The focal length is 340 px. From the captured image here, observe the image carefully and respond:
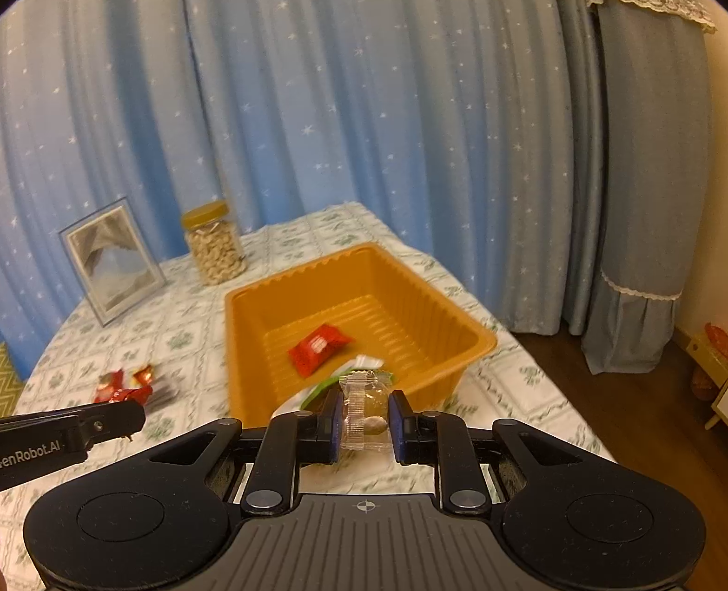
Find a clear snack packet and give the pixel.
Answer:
[364, 409]

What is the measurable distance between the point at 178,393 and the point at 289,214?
0.661 m

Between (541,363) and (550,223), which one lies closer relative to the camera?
(550,223)

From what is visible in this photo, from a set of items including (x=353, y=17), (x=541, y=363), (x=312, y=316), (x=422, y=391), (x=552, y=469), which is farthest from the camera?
(x=541, y=363)

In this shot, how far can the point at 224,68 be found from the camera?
688mm

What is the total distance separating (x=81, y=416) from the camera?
0.301 ft

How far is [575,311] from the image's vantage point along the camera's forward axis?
126.1cm

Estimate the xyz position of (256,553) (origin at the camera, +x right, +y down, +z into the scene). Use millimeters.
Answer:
(-16, 39, 40)

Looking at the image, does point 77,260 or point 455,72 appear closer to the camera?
point 77,260

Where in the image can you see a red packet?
(317, 347)

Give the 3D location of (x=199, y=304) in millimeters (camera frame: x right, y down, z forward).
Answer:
(-283, 13, 554)

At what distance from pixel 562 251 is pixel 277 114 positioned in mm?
1079

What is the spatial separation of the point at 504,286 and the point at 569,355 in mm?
410

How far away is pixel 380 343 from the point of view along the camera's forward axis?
0.390 metres

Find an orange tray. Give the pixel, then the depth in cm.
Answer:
(477, 340), 26.5 cm

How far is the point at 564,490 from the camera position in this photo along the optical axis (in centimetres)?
5.2

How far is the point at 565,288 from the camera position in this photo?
4.132 feet

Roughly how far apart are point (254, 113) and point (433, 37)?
51.0 cm

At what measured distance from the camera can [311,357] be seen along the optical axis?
0.363m

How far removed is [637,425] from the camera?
0.898 m
